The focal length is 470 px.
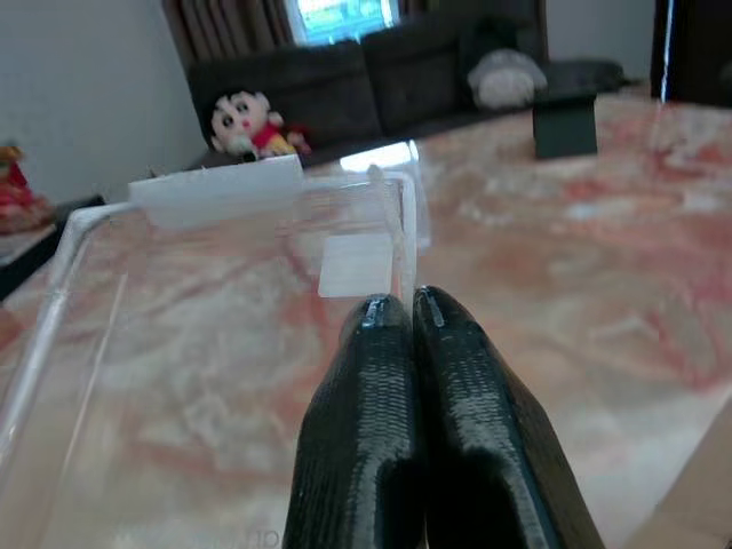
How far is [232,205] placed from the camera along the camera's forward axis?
0.13 m

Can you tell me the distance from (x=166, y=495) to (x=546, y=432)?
233mm

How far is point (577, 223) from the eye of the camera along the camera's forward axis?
38.7 centimetres

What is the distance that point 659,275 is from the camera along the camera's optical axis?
300 mm

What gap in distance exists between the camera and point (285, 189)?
131 millimetres

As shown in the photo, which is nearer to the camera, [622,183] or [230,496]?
[230,496]

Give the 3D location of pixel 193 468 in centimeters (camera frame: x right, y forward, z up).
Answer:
(-9.4, 24.6, -10.4)

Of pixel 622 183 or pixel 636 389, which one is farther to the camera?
pixel 622 183

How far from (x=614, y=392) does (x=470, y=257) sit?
16.9cm

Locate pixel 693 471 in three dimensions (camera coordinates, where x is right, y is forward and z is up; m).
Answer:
(0.126, 0.182, -0.078)

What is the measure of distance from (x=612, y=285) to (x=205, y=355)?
28.3 cm

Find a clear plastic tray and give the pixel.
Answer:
[219,297]

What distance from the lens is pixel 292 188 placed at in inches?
5.21

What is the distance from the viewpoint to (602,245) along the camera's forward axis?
0.35 m

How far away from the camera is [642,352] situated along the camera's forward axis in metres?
0.24

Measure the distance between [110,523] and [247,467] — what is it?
0.07 meters

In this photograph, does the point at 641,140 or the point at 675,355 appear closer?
the point at 675,355

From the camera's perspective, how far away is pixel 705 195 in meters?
0.38
